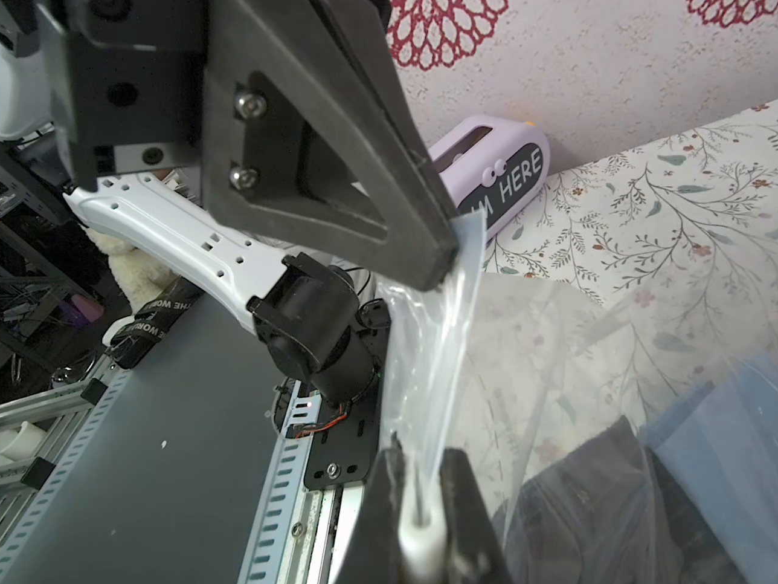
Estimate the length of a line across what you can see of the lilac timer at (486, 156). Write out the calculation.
Actual size ≈ 13.2 cm
Edges: (457, 126), (529, 201)
Size in pixels = √((529 - 457)² + (201 - 126)²) = 104 px
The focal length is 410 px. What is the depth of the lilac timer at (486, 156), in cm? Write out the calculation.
Depth = focal length · actual size / size in pixels = 410 · 13.2 / 104 = 52.0 cm
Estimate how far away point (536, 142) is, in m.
0.511
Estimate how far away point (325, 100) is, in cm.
9.3
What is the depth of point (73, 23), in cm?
8.8
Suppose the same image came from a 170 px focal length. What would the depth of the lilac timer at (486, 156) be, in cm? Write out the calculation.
Depth = focal length · actual size / size in pixels = 170 · 13.2 / 104 = 21.6 cm
